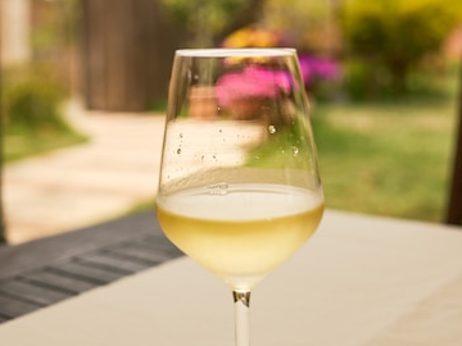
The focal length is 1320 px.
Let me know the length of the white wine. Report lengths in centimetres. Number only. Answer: 8.3
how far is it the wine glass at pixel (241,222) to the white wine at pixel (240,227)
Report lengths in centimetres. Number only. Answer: 0.3
